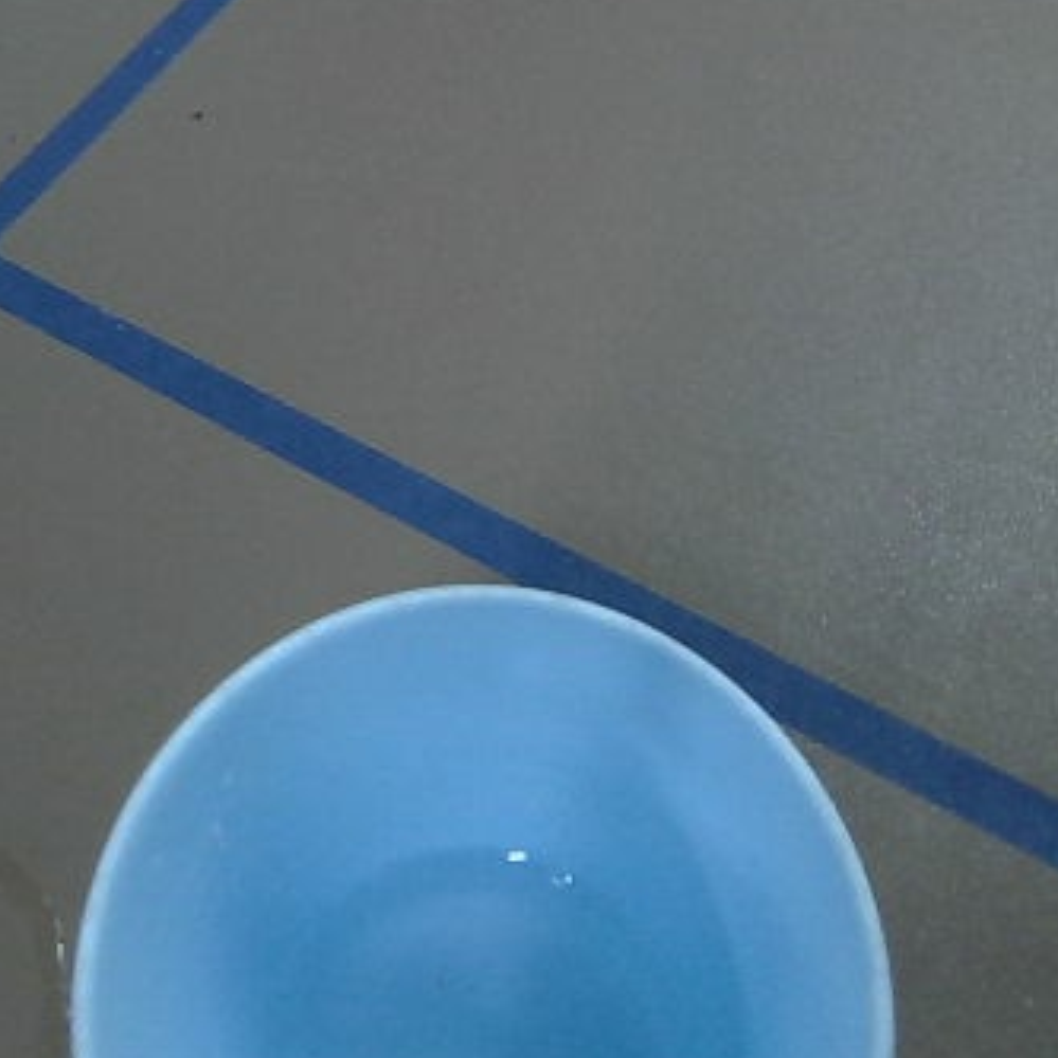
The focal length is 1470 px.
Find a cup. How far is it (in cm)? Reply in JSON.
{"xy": [478, 843], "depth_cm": 20.6}
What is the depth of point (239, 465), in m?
0.267
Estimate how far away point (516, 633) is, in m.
0.166
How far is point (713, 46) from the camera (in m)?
0.321
